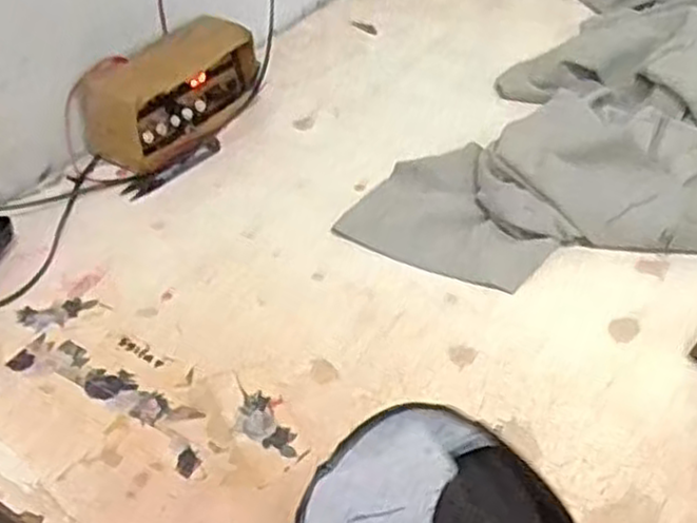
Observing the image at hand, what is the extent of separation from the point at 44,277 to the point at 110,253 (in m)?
0.057

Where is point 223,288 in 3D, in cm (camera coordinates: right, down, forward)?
(-10.3, 2.3, 64.6)

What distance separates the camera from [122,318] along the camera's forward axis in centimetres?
61.9

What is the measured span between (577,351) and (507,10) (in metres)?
0.579

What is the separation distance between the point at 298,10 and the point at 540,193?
490 mm

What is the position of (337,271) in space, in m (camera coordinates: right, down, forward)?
(-0.009, 0.010, 0.660)

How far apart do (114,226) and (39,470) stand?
0.835 ft

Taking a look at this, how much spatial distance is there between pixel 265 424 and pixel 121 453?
0.100m

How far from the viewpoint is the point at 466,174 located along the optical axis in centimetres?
74.0

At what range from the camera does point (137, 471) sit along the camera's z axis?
51.2 centimetres

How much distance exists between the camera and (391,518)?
0.249m

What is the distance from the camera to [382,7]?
1.044m

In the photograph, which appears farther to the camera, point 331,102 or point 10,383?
point 331,102

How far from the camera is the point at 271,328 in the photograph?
2.014 ft

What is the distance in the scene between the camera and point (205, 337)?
1.981 feet

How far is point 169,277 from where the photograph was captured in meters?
0.654

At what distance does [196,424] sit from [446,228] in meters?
0.279

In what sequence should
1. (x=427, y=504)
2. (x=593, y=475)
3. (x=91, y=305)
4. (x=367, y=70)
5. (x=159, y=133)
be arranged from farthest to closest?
(x=367, y=70), (x=159, y=133), (x=91, y=305), (x=593, y=475), (x=427, y=504)

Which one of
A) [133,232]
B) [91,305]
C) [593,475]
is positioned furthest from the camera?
[133,232]

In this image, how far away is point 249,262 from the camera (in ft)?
2.202

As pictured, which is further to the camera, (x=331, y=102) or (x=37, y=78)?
(x=331, y=102)

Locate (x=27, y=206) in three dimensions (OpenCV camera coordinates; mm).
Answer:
(-290, -48, 720)
